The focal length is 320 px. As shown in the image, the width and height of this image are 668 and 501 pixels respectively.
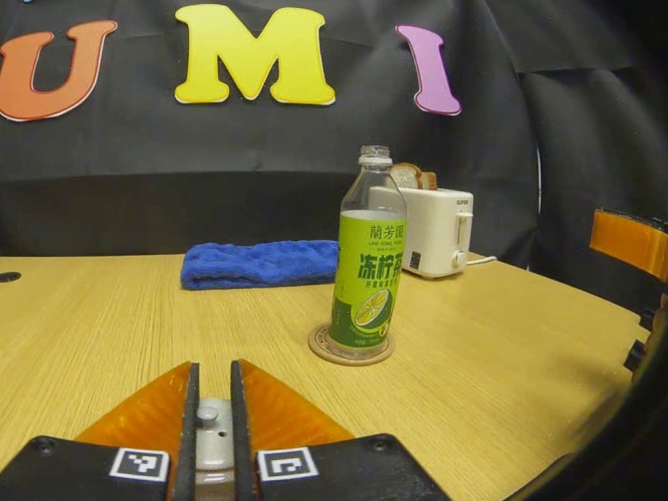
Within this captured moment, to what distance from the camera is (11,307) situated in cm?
23.0

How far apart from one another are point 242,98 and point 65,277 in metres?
0.493

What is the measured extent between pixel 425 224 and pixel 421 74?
1.592 ft

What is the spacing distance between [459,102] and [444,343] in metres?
0.699

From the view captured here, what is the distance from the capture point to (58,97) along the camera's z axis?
0.372 meters

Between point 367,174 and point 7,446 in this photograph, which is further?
point 367,174

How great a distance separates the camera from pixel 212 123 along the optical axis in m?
0.518

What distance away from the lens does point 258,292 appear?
0.412 m

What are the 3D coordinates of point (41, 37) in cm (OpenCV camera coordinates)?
(-55.9, -55.1, 31.1)

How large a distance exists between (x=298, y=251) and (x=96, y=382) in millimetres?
393

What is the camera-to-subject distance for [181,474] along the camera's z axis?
0.198ft

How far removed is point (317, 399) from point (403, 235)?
0.515ft

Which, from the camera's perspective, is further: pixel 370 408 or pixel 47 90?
pixel 47 90

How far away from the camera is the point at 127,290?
1.167 ft

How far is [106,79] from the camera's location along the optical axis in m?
0.413

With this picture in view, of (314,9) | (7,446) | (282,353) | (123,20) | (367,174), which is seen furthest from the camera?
(314,9)

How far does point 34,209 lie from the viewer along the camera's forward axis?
0.394m

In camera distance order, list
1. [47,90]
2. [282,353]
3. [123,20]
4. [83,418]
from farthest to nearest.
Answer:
[123,20]
[47,90]
[282,353]
[83,418]

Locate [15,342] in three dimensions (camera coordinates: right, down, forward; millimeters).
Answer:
(-289, 112, 177)

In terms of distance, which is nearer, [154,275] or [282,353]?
[282,353]

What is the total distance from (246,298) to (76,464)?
348 mm

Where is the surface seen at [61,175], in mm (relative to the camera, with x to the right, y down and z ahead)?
(-483, -161, 406)

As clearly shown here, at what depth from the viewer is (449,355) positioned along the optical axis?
0.292 meters
